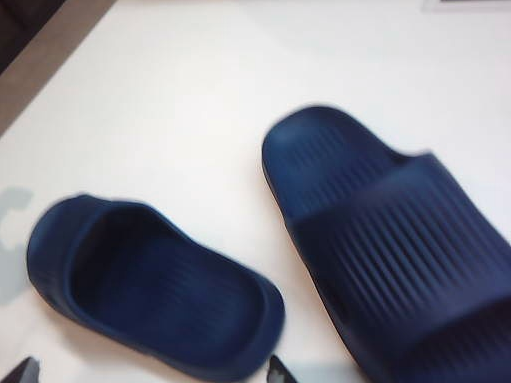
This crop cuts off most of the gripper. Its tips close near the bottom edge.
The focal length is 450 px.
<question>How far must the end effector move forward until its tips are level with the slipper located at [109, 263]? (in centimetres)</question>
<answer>24.8</answer>
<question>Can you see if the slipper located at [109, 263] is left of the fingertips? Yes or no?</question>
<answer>Yes</answer>
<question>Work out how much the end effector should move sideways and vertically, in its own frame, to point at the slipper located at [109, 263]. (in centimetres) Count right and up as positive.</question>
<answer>(-7.4, -18.7)</answer>
